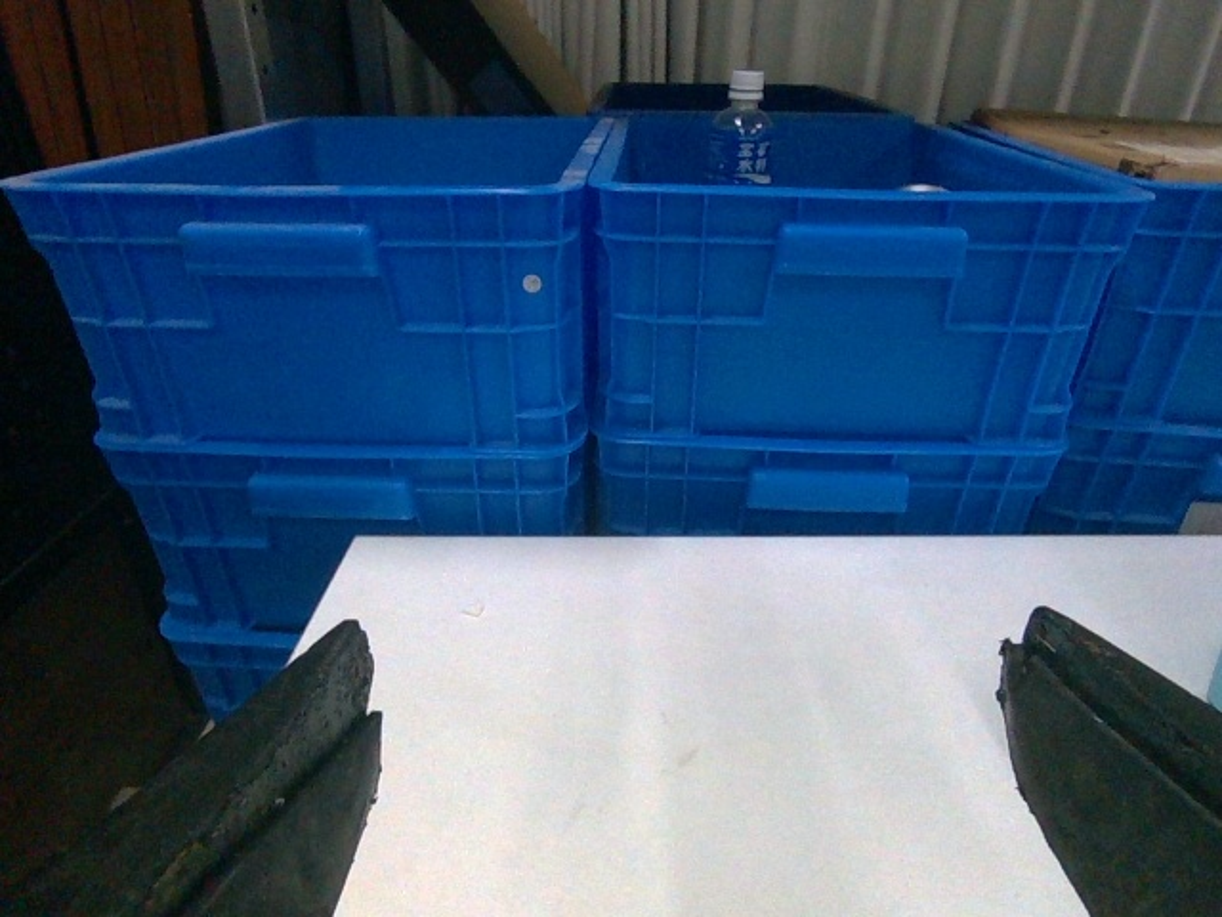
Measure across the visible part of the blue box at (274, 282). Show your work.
Real span ≈ 29.9 cm
Edge pixels: (58, 282), (581, 282)
Apparent span = 581 − 58 = 523 px
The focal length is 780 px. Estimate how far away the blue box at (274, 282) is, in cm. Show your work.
Depth = focal length × real span / apparent span = 780 × 29.9 / 523 = 44.6 cm
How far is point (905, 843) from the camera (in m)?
0.313
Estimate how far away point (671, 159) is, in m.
0.795
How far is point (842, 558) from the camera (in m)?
0.482
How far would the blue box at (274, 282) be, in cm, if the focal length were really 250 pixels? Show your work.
Depth = focal length × real span / apparent span = 250 × 29.9 / 523 = 14.3 cm
